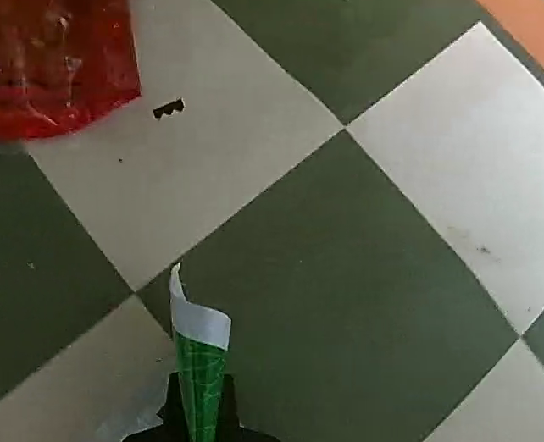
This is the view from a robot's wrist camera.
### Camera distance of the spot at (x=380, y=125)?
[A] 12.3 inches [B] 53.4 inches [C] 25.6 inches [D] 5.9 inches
D

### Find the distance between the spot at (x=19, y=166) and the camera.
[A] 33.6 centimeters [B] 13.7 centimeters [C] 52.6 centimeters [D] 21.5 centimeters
B

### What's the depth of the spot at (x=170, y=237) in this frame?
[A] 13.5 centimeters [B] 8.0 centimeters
A

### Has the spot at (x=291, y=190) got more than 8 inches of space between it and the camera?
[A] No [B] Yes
A

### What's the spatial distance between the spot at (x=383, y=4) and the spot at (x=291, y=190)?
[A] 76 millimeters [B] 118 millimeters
A

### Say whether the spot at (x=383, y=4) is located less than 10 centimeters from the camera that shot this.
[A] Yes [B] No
B

